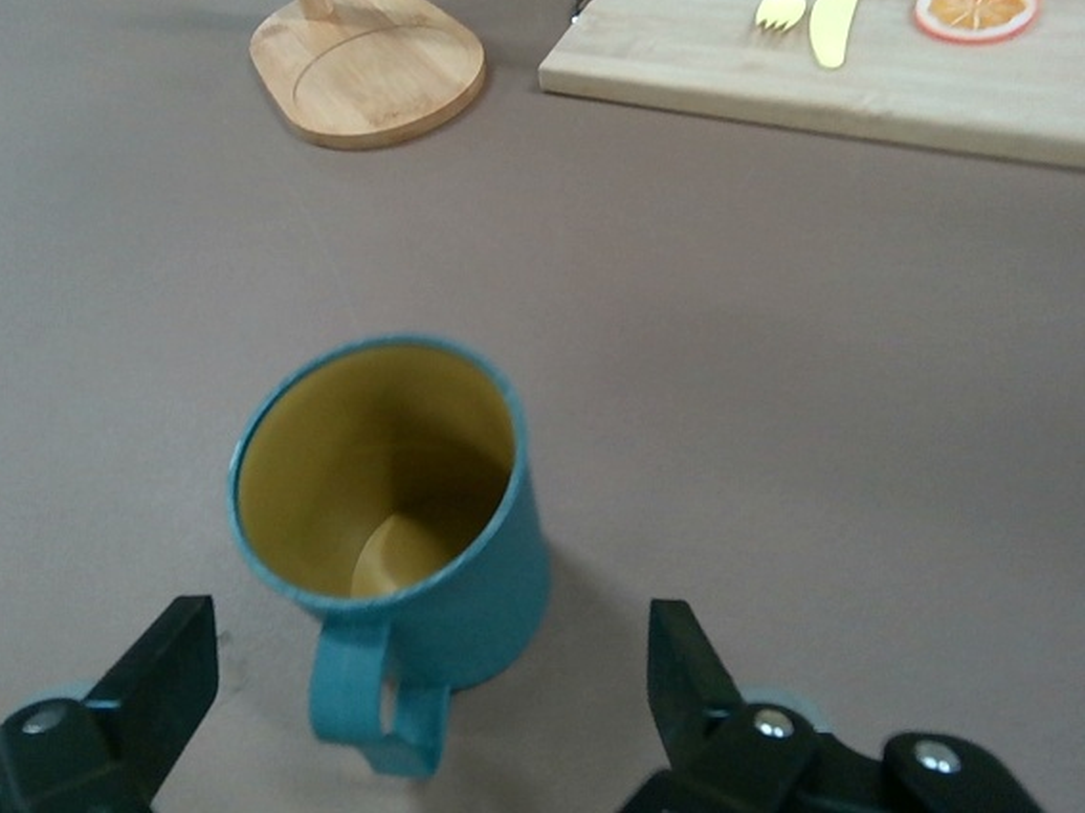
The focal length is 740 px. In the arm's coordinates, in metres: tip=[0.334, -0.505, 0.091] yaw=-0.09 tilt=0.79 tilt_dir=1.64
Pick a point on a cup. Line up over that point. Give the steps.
Cup: at (385, 505)
Going straight down, the gripper lands at: (497, 740)
Offset right in the picture ≈ -0.038 m
Offset up in the picture ≈ 0.080 m
Picture right, in the arm's axes = (cos(yaw), sin(yaw)) = (cos(-0.09), sin(-0.09)) = (0.996, -0.090)
Picture up, in the arm's axes = (-sin(yaw), cos(yaw)) = (0.090, 0.996)
Move = offset right × picture right + offset up × picture up = -0.038 × (0.996, -0.090) + 0.080 × (0.090, 0.996) = (-0.031, 0.083) m
New position = tip + move = (0.334, -0.505) + (-0.031, 0.083) = (0.303, -0.422) m
Length of the move = √((-0.031)² + 0.083²) = 0.089 m
Lined up before moving (within 0.02 m)? 0.089 ≥ 0.02, so no
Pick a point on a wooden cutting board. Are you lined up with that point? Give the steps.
Wooden cutting board: at (670, 39)
Going straight down, the gripper lands at: (497, 740)
Offset right in the picture ≈ 0.118 m
Offset up in the picture ≈ 0.371 m
Picture right, in the arm's axes = (cos(yaw), sin(yaw)) = (cos(-0.09), sin(-0.09)) = (0.996, -0.090)
Picture up, in the arm's axes = (-sin(yaw), cos(yaw)) = (0.090, 0.996)
Move = offset right × picture right + offset up × picture up = 0.118 × (0.996, -0.090) + 0.371 × (0.090, 0.996) = (0.151, 0.359) m
New position = tip + move = (0.334, -0.505) + (0.151, 0.359) = (0.485, -0.146) m
Length of the move = √(0.151² + 0.359²) = 0.389 m
Lined up (within 0.02 m)? 0.389 ≥ 0.02, so no
